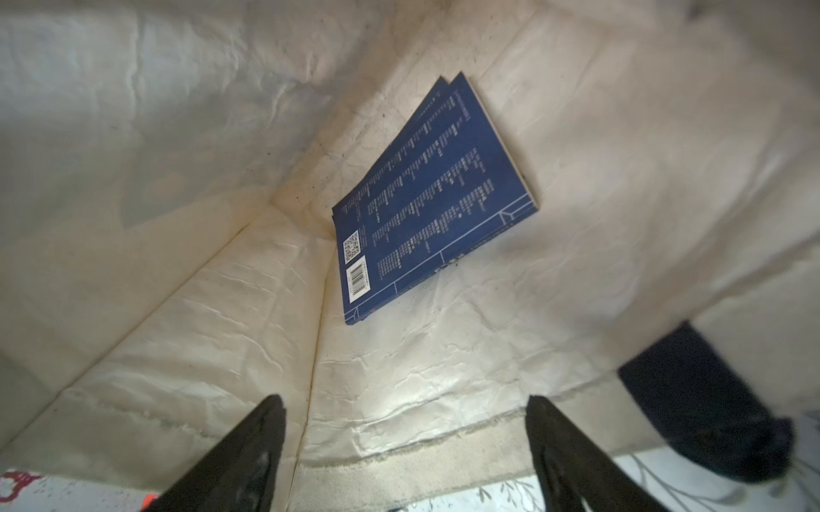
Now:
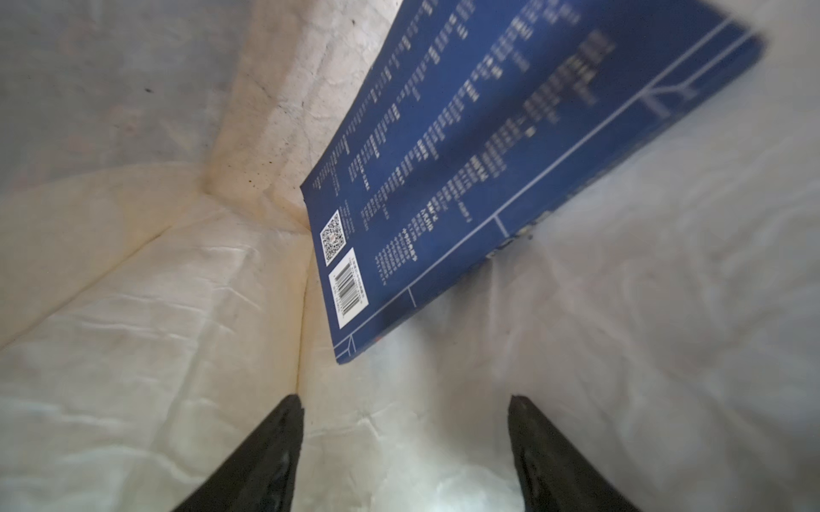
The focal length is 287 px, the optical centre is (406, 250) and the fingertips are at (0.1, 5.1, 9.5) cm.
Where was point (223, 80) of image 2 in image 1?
[304, 146]
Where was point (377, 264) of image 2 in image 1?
[378, 267]
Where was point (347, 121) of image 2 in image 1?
[371, 175]
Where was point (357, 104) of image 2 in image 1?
[378, 165]
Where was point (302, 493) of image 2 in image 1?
[318, 388]
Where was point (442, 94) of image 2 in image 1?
[425, 182]
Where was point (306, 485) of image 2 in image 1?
[321, 385]
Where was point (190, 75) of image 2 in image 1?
[290, 146]
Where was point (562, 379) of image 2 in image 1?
[458, 332]
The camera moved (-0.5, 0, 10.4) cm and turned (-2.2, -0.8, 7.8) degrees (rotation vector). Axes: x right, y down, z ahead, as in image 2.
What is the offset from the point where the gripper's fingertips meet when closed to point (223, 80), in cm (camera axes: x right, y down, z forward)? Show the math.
Match in image 1: (304, 146)
Lens distortion: small
Corrected for the turn = (304, 146) rotated by (2.2, 0.8, -7.8) degrees = (293, 149)
Disparity in x = 293 − 223 = 70 px
Pixels from centre = 293 − 406 = -113 px
Depth = (focal length × move right − pixels from centre × move ahead) / disparity = (287 × (-0.5) − (-113) × 10.4) / 70 = (-143.5 − (-1175.2)) / 70 = 1031.7 / 70 = 14.7 cm
Right of the camera ≈ -9.4 cm
Down from the camera ≈ -8.2 cm
Offset = (right, down, depth) − fingertips = (-9.4, -8.2, 14.7) − (0.1, 5.1, 9.5) = (-9.5, -13.3, 5.2) cm
Would closing now pinch that exact spot? no
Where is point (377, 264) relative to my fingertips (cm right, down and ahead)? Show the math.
Match in image 1: (378, 267)
Lens distortion: small
Corrected for the turn = (378, 267) rotated by (2.2, 0.8, -7.8) degrees = (384, 259)
Disparity in x = 384 − 377 = 7 px, too small to triangulate
Estimated depth ≈ 14.0 cm
Right of the camera = (x − centre x) × depth / focal length = (377 − 406) × 14.0 / 287 = -1.4 cm
Down from the camera = (y − centre y) × depth / focal length = (264 − 250) × 14.0 / 287 = 0.7 cm
Offset = (right, down, depth) − fingertips = (-1.4, 0.7, 14.0) − (0.1, 5.1, 9.5) = (-1.5, -4.4, 4.5) cm
Would closing now pinch that exact spot? no
